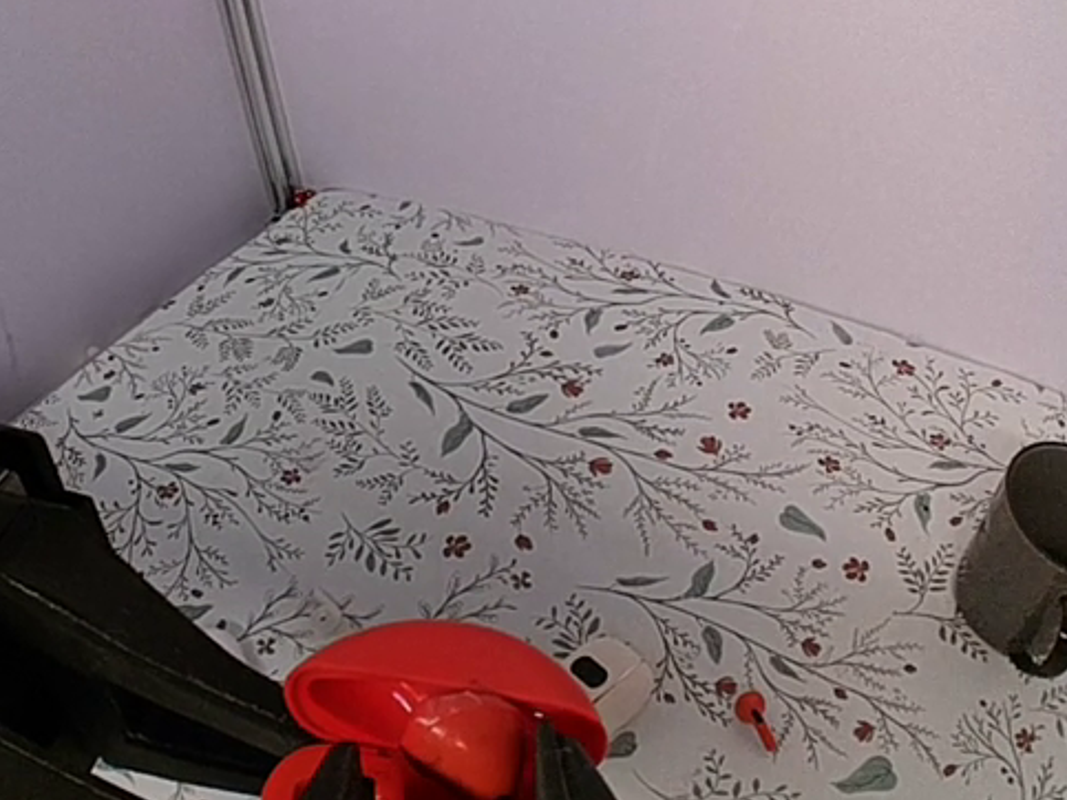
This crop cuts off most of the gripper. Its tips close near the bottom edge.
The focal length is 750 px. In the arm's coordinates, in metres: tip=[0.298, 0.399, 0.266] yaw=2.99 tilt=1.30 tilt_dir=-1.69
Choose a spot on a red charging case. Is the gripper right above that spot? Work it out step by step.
Red charging case: at (367, 688)
Where the gripper would land: (451, 769)
Gap right in the image ~ -0.011 m
Gap up in the image ~ 0.012 m
Image right, in the arm's axes = (cos(yaw), sin(yaw)) = (cos(2.99), sin(2.99)) = (-0.989, 0.151)
Image up, in the arm's axes = (-sin(yaw), cos(yaw)) = (-0.151, -0.989)
Move = gap right * image right + gap up * image up = -0.011 * (-0.989, 0.151) + 0.012 * (-0.151, -0.989) = (0.009, -0.014) m
Target = tip + move = (0.298, 0.399) + (0.009, -0.014) = (0.307, 0.385) m
Length of the move = sqrt(0.009**2 + (-0.014)**2) = 0.017 m
Lined up (within 0.02 m)? 0.017 < 0.02, so yes
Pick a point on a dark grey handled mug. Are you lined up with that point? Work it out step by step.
Dark grey handled mug: at (1061, 538)
Where the gripper would land: (451, 769)
Gap right in the image ~ 0.324 m
Gap up in the image ~ 0.147 m
Image right, in the arm's axes = (cos(yaw), sin(yaw)) = (cos(2.99), sin(2.99)) = (-0.989, 0.151)
Image up, in the arm's axes = (-sin(yaw), cos(yaw)) = (-0.151, -0.989)
Move = gap right * image right + gap up * image up = 0.324 * (-0.989, 0.151) + 0.147 * (-0.151, -0.989) = (-0.343, -0.096) m
Target = tip + move = (0.298, 0.399) + (-0.343, -0.096) = (-0.045, 0.303) m
Length of the move = sqrt((-0.343)**2 + (-0.096)**2) = 0.356 m
Lined up (within 0.02 m)? 0.356 >= 0.02, so no
